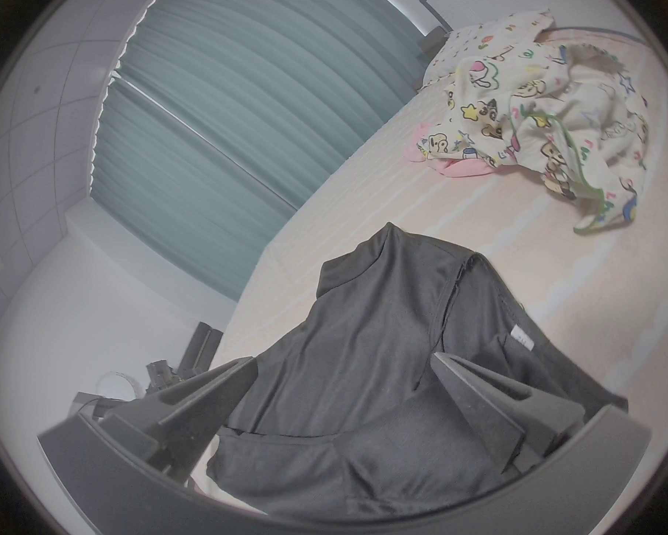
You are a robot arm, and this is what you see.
Depth ordering question: the spot at (483, 183) in front of the spot at (179, 326) relative to the camera?
A) No
B) Yes
B
What depth does the camera see the spot at (294, 434) at?
A) 51mm
B) 27mm
C) 189mm
D) 99mm
C
Please tell me the depth of the spot at (477, 339) as seen from the camera.
A) 200mm
B) 337mm
C) 70mm
D) 119mm
D
